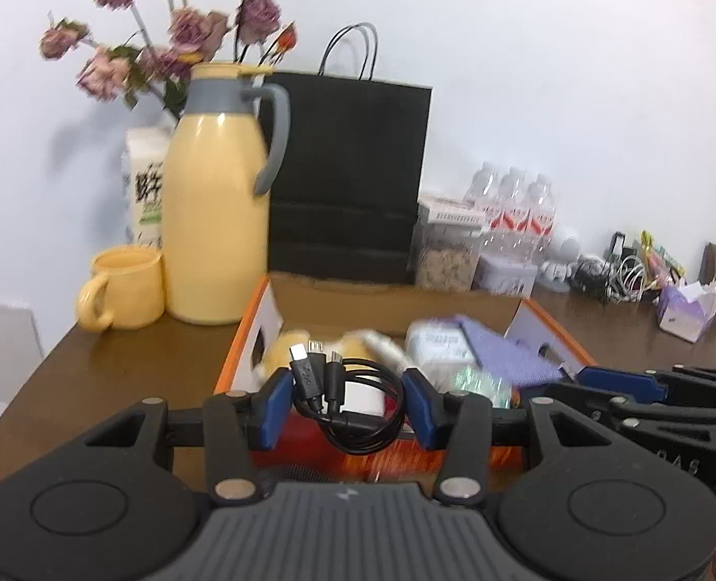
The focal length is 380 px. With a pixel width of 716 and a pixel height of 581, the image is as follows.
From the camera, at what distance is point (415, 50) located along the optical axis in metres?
0.585

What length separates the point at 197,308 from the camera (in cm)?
43.9

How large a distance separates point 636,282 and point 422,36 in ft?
2.318

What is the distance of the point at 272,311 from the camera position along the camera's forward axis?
0.432 meters

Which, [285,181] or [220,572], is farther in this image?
[285,181]

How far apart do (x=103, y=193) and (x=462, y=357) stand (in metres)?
0.679

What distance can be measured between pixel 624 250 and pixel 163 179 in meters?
0.939

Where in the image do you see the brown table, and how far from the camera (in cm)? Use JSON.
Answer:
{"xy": [94, 381], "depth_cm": 31.2}

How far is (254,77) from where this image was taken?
0.385 meters

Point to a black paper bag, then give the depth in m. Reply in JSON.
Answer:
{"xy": [346, 181], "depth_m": 0.560}

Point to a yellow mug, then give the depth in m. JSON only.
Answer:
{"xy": [122, 288], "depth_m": 0.389}

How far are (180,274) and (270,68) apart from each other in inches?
10.35

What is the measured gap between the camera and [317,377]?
0.493 ft

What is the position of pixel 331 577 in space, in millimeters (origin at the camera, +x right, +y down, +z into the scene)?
(-3, 38, 41)

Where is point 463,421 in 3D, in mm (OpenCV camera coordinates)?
(26, 32, 89)

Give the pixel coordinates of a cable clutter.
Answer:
[624, 273]

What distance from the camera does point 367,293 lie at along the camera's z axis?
1.474 ft

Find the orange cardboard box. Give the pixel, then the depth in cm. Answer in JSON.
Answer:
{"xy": [243, 335], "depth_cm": 30.6}

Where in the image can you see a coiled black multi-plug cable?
(351, 401)

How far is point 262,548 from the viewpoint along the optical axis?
45mm

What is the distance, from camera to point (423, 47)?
1.916 ft

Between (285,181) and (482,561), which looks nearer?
(482,561)
